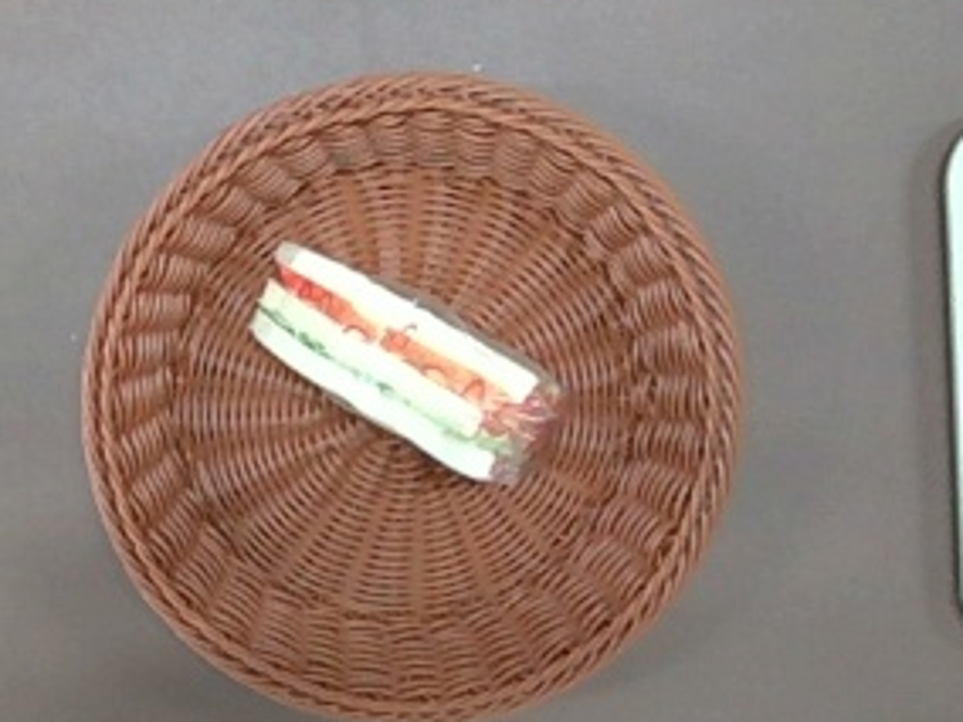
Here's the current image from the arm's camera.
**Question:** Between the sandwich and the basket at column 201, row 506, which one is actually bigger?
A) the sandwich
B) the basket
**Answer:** B)

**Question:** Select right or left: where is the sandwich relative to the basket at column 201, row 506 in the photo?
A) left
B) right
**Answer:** B)

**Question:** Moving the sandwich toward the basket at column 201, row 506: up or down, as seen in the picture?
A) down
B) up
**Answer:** A)

